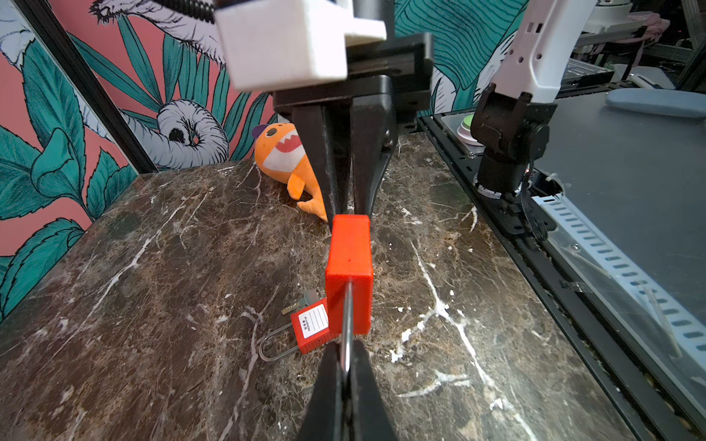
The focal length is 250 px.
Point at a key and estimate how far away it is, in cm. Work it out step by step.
Position in the image: (310, 299)
Edges: (281, 311), (317, 293)
Apparent size = sqrt((317 - 281)^2 + (311 - 293)^2) = 40 px
True size: about 4.8 cm
Depth = focal length * true size / apparent size = 250 * 4.8 / 40 = 30.0 cm
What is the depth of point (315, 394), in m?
0.069
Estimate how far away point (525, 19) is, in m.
0.282
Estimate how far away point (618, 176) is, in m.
0.406
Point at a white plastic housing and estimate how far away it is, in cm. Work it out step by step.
Position in the image: (533, 66)
Edges: (516, 33), (569, 56)
Apparent size = sqrt((569 - 516)^2 + (56 - 33)^2) = 58 px
True size: about 6.3 cm
Depth = focal length * true size / apparent size = 250 * 6.3 / 58 = 27.2 cm
